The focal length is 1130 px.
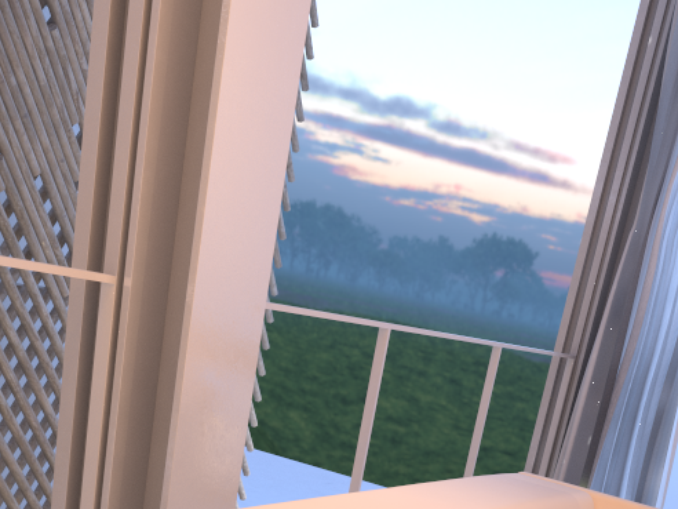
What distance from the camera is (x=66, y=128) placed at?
3.89m

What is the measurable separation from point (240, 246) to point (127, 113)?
16 cm

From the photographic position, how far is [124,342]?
1.34 meters

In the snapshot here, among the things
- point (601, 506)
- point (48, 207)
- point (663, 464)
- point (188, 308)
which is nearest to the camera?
point (188, 308)

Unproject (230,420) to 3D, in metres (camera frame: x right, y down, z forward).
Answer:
(-0.13, 0.18, 1.40)

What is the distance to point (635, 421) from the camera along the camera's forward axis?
2.95 m

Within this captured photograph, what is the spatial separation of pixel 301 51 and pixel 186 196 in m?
0.19

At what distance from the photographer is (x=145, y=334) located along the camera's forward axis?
54.1 inches

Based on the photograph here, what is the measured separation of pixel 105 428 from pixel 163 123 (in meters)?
0.31

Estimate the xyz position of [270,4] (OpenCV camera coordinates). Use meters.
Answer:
(-0.07, -0.22, 1.38)

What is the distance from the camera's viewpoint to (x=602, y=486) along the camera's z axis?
2.97 meters

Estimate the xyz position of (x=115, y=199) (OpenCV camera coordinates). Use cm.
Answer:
(-23, -5, 136)

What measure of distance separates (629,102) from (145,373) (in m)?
1.95

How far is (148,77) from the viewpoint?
4.43 ft

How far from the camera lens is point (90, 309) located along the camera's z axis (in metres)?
1.38

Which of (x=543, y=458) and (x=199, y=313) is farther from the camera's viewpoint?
(x=543, y=458)

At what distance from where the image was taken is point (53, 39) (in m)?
3.82

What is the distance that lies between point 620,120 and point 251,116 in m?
1.84

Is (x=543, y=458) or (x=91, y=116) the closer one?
(x=91, y=116)

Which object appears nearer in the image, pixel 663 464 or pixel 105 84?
pixel 105 84

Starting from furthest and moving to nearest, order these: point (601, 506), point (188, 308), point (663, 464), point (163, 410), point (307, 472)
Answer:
1. point (307, 472)
2. point (663, 464)
3. point (601, 506)
4. point (163, 410)
5. point (188, 308)

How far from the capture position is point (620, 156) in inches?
119

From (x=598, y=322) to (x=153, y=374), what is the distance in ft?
6.12
